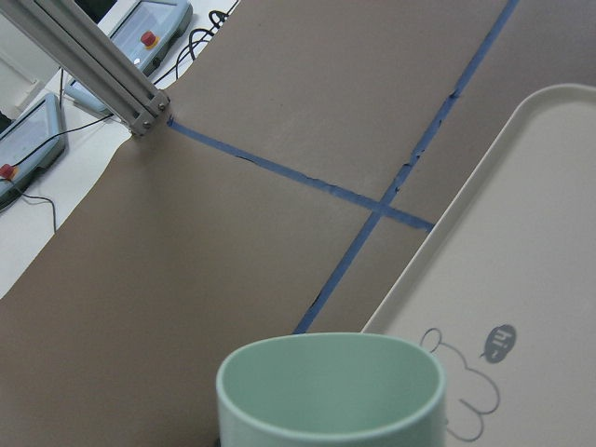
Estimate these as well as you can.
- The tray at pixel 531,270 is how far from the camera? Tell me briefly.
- From the lens, the tray at pixel 531,270 is about 29.9 cm away.
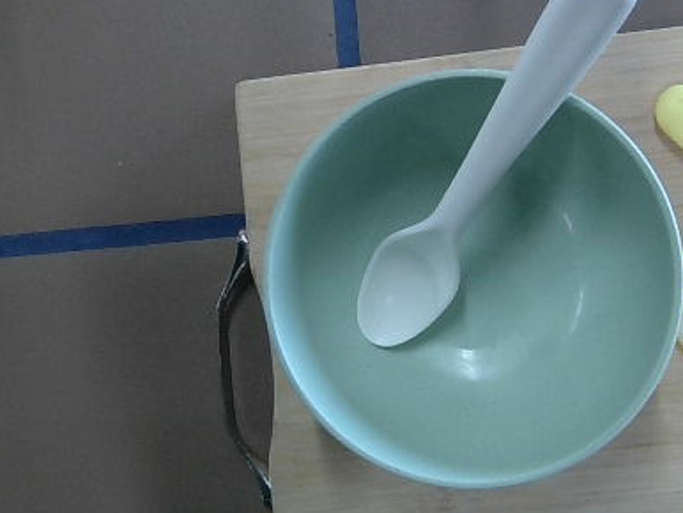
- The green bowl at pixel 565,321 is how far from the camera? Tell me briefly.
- From the lens, the green bowl at pixel 565,321 is about 29.5 cm away.
